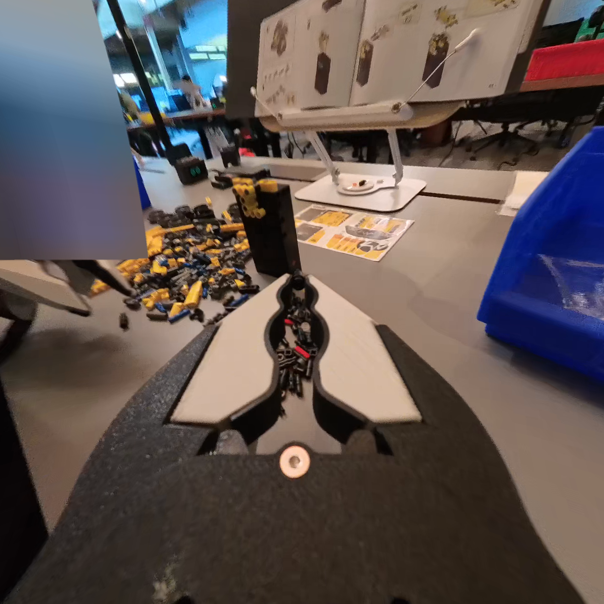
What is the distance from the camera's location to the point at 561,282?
24.0 centimetres

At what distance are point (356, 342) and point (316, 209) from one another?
16.46 inches

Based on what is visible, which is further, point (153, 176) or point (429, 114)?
point (153, 176)

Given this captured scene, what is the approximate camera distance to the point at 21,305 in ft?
0.660

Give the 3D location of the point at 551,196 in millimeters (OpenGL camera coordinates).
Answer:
(208, 88, -211)

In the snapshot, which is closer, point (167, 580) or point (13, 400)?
point (167, 580)

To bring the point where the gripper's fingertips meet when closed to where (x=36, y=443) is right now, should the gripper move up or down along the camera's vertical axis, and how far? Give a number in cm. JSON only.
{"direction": "down", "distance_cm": 12.0}

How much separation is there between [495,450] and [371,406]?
2.8 cm

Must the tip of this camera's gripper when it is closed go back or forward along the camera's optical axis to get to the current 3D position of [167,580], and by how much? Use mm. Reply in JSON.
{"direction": "back", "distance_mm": 114}

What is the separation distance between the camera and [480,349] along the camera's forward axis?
0.670 feet

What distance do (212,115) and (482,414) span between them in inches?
123.34

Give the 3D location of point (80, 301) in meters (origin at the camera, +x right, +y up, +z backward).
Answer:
(-0.163, 0.001, -0.186)

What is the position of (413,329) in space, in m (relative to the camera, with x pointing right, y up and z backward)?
(0.100, -0.024, -0.228)

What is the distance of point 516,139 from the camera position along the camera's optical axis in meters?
2.927

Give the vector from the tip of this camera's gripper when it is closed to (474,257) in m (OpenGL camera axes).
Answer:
(0.203, 0.038, -0.146)

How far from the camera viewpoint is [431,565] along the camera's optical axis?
4.0cm

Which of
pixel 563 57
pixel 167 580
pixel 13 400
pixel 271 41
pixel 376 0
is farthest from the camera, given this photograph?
pixel 563 57

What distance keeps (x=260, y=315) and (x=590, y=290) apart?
30.3 centimetres

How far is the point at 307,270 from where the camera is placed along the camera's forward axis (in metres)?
0.320

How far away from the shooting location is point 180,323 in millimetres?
272

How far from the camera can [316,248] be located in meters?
0.358

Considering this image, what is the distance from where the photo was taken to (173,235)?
42.4 cm

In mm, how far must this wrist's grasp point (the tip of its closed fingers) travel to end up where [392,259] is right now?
202

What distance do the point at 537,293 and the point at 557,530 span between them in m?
0.190

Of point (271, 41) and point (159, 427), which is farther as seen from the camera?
point (271, 41)

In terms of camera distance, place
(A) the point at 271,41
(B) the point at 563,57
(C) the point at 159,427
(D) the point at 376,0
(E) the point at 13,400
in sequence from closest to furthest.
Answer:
(C) the point at 159,427
(E) the point at 13,400
(D) the point at 376,0
(A) the point at 271,41
(B) the point at 563,57

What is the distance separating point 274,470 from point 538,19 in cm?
43.5
